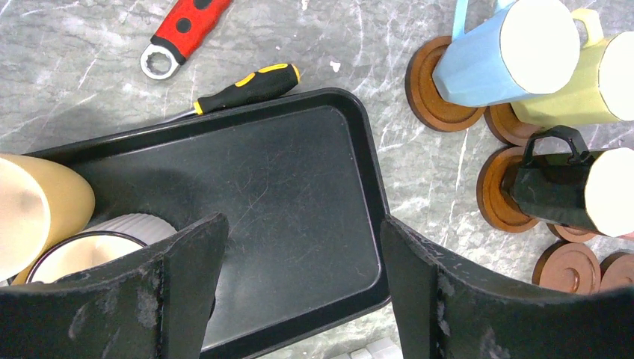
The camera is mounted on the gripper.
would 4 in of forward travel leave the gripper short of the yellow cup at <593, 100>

yes

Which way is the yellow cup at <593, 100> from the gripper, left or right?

Right, I think.

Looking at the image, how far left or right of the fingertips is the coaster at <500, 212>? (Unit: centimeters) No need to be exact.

It comes to 24 cm right.

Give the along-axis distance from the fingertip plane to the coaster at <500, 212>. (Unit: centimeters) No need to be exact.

I'd say 14 cm.

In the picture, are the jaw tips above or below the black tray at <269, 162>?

The jaw tips appear below the black tray at <269, 162> in the picture.

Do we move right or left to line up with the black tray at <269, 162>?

Left!

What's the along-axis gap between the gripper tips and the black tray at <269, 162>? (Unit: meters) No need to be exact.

Approximately 0.14 m.

